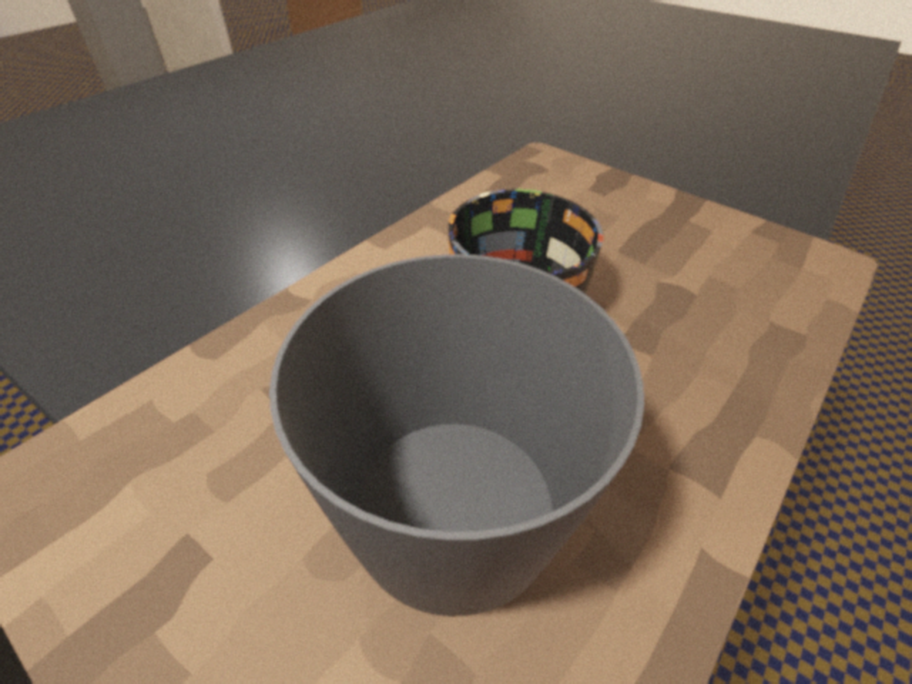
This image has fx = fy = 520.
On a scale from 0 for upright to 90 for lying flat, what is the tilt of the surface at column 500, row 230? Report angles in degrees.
6°.
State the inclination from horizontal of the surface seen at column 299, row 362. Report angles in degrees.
85°.
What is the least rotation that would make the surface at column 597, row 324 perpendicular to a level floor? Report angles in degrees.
5°.
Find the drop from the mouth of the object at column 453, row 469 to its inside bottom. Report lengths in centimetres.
13.0 cm.
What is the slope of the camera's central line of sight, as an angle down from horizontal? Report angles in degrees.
45°.
